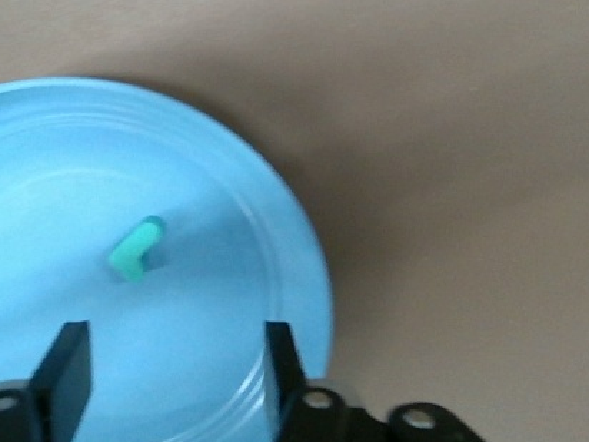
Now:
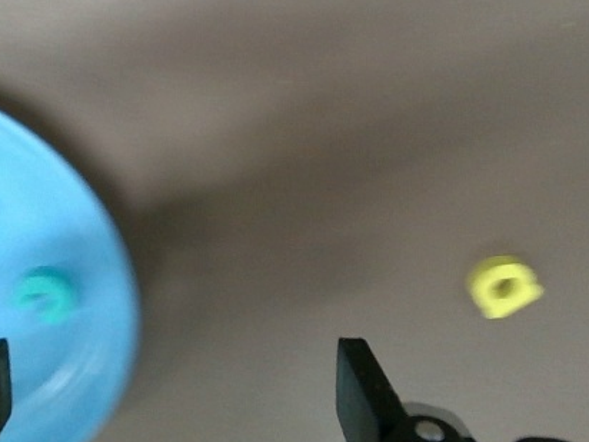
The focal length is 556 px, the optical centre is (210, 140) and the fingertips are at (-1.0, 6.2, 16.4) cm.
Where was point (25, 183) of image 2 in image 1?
[213, 194]
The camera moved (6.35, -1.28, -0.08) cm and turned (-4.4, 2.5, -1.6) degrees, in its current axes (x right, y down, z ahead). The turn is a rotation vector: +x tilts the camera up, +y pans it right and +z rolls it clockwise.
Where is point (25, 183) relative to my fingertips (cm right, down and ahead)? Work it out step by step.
In image 1: (213, 194)
Lens distortion: small
Without the rotation = (213, 194) rotated by (4.4, -2.5, 1.6) degrees = (188, 151)
Shift in x = 188 - 25 = 163 px
Pixels from centre = 188 - 210 = -22 px
Depth = (focal length * move right - pixels from centre * move ahead) / shift = (556 * 6.35 - (-22) * (-0.08)) / 163 = (3530.6 - 1.76) / 163 = 3528.84 / 163 = 21.6 cm
Right of the camera = (x - centre x) * depth / focal length = (25 - 210) * 21.6 / 556 = -7.2 cm
Down from the camera = (y - centre y) * depth / focal length = (183 - 140) * 21.6 / 556 = 1.7 cm
From the fingertips = (right, down, depth) - fingertips = (-7.2, 1.7, 21.6) - (-1.0, 6.2, 16.4) = (-6.2, -4.5, 5.2) cm
Would closing now pinch that exact spot? no
